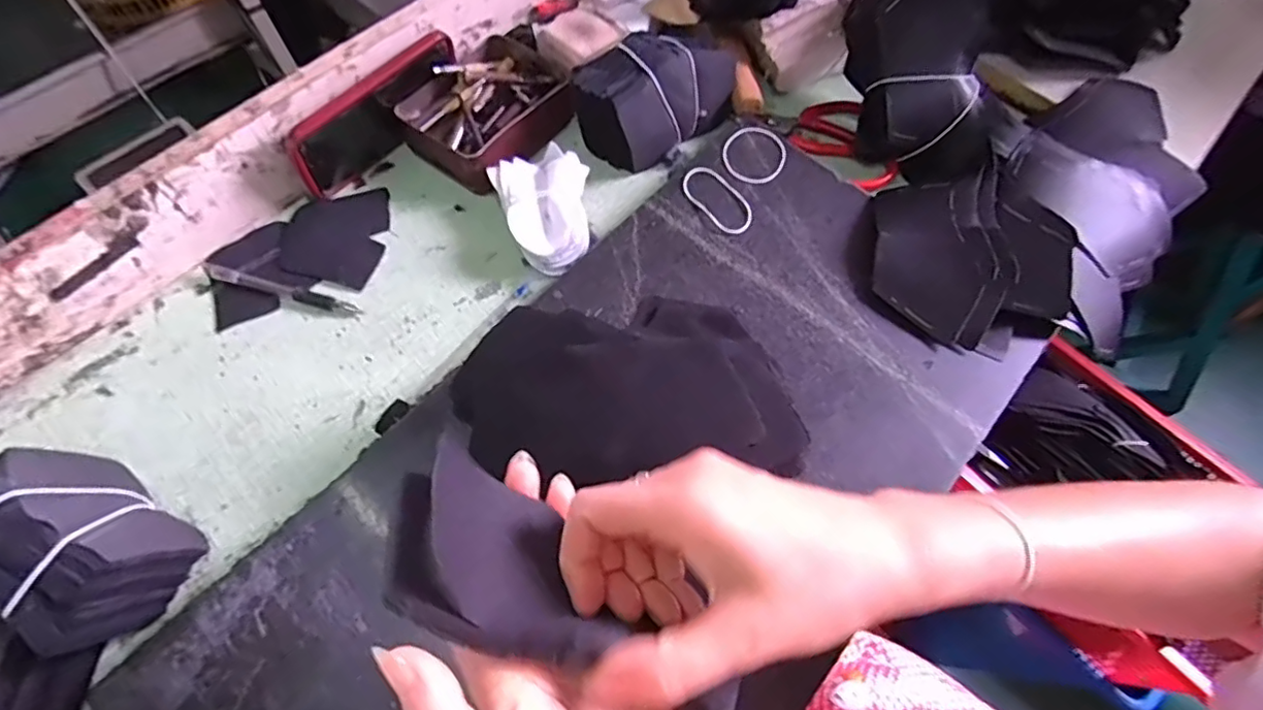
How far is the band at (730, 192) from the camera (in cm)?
48.0
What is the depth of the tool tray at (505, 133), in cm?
51.5
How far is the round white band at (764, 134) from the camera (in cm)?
50.2
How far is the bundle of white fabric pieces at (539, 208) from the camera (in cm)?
48.1
